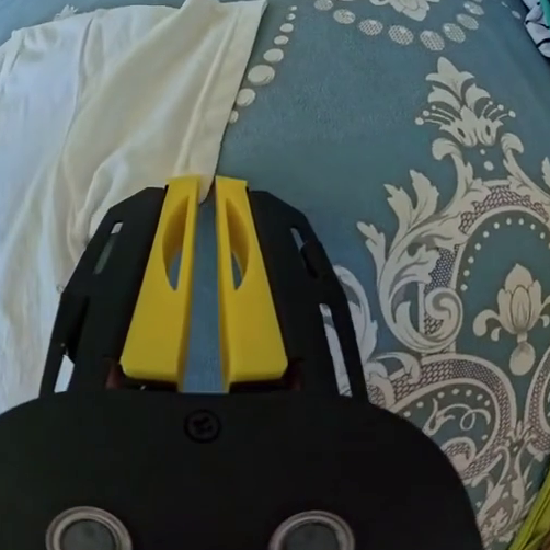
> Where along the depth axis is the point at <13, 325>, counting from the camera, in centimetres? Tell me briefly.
The point at <13, 325> appears at a camera distance of 20.5 centimetres.
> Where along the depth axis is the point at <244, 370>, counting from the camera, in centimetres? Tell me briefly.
The point at <244, 370> appears at a camera distance of 6.8 centimetres.
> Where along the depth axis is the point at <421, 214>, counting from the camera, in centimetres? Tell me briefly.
The point at <421, 214> appears at a camera distance of 17.3 centimetres.
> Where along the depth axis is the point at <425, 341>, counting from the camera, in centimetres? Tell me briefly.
The point at <425, 341> appears at a camera distance of 17.0 centimetres.
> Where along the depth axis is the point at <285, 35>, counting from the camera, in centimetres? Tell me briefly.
The point at <285, 35> appears at a camera distance of 19.7 centimetres.
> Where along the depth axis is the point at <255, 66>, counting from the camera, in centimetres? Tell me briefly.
The point at <255, 66> appears at a camera distance of 19.7 centimetres.
